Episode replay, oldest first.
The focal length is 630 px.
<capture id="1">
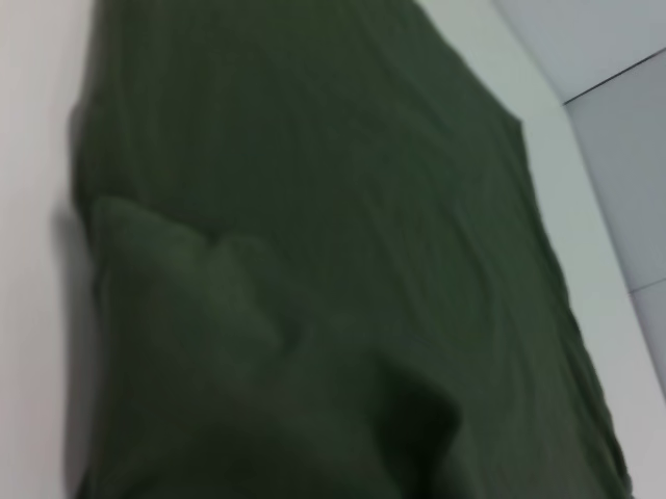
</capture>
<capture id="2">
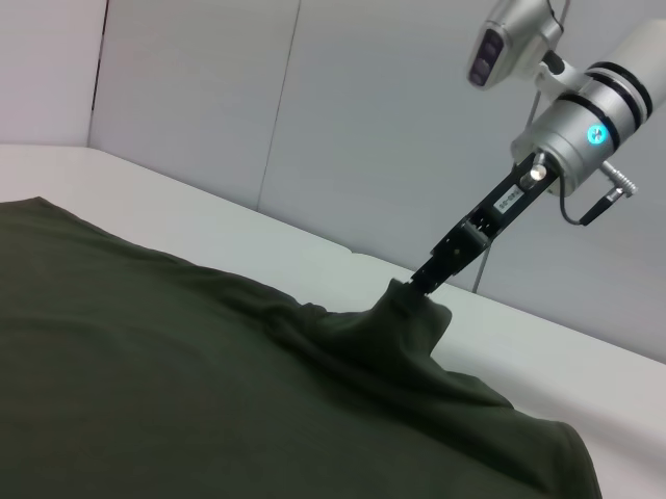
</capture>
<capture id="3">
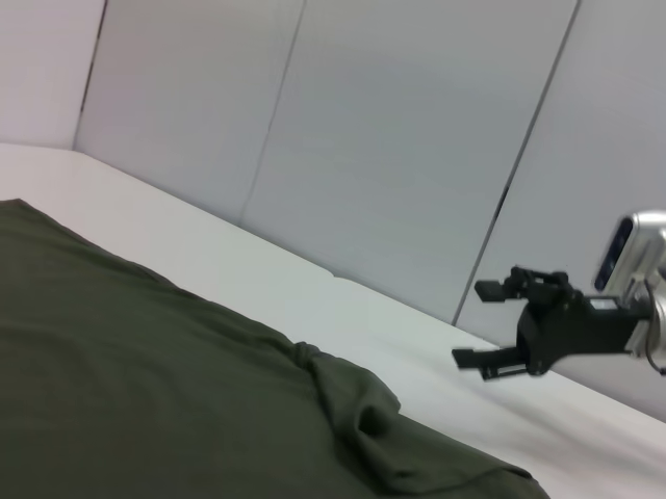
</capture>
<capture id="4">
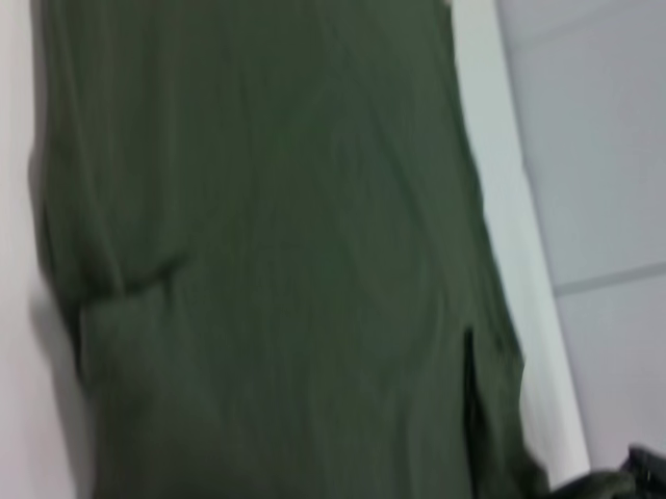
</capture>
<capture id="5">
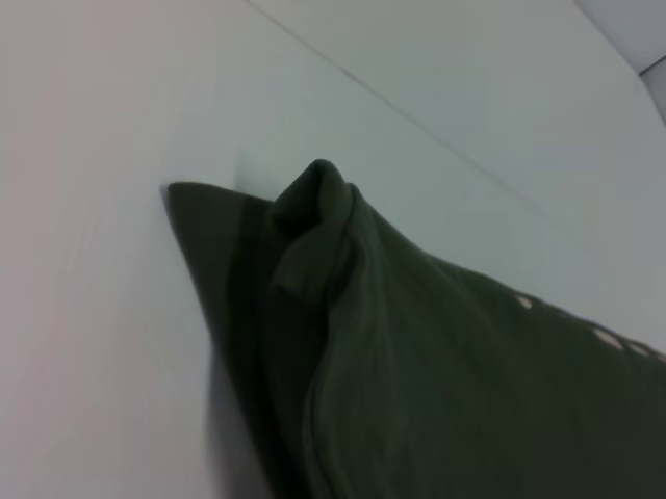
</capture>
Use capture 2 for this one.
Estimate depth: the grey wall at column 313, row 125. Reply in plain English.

The camera sees the grey wall at column 313, row 125 at a depth of 0.976m.

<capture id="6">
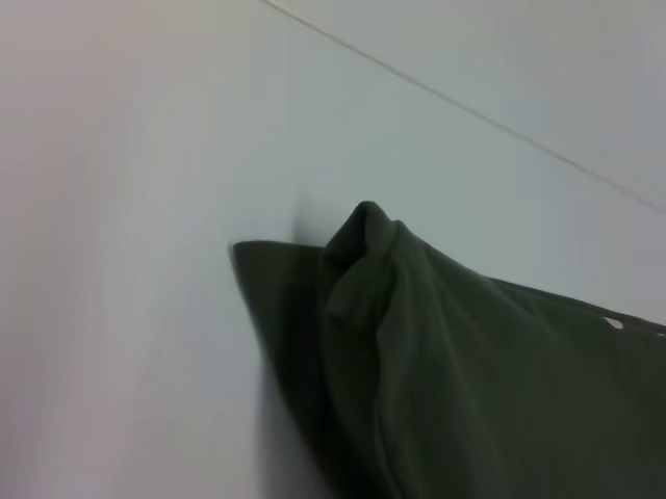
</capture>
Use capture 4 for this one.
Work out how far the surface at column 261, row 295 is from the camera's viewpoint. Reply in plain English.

The surface at column 261, row 295 sits 0.293m from the camera.

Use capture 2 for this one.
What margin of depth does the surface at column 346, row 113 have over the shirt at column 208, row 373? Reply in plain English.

Seen from the camera, the surface at column 346, row 113 lies further off than the shirt at column 208, row 373 by about 0.472m.

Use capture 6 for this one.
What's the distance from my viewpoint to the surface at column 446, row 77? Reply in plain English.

The camera sees the surface at column 446, row 77 at a depth of 0.380m.

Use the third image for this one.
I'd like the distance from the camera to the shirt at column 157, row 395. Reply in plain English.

The camera's distance to the shirt at column 157, row 395 comes out to 0.454m.

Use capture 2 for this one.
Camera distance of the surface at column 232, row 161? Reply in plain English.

The picture puts the surface at column 232, row 161 at a depth of 1.054m.

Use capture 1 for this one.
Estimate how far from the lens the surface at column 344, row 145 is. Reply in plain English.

The surface at column 344, row 145 sits 0.373m from the camera.

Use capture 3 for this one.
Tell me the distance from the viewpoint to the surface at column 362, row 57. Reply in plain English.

Seen from the camera, the surface at column 362, row 57 lies at a depth of 0.920m.

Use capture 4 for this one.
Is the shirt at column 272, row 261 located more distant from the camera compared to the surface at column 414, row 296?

no

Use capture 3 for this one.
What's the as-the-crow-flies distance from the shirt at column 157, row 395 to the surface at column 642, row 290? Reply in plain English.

In the real scene, the shirt at column 157, row 395 and the surface at column 642, row 290 are separated by 0.401m, point to point.

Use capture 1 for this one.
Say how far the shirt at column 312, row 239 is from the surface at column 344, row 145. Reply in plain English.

The estimated distance from the surface at column 344, row 145 to the shirt at column 312, row 239 is 0.092m.

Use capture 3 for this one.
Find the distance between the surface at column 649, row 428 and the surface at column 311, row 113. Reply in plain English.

The 3D distance between the surface at column 649, row 428 and the surface at column 311, row 113 comes to 0.615m.

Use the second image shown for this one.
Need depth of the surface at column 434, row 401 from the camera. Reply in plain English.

The camera's distance to the surface at column 434, row 401 comes out to 0.496m.

